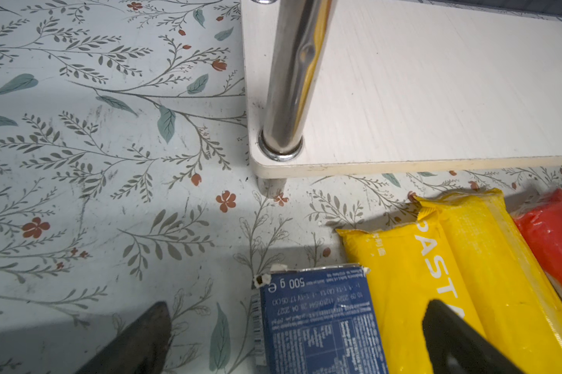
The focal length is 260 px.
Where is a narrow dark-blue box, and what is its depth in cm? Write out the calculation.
Location: (318, 341)
Opposite edges: (255, 342), (378, 330)
Apparent span = sqrt((378 - 255)^2 + (342 - 330)^2) = 124 px
Actual span: about 7.4 cm
Distance from the camera = focal length * actual span / apparent span = 260 * 7.4 / 124 = 15.5 cm
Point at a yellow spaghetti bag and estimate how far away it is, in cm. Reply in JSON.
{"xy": [528, 325], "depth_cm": 18.1}
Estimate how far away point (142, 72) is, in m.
0.257
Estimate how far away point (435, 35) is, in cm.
26.9
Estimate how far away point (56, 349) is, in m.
0.152
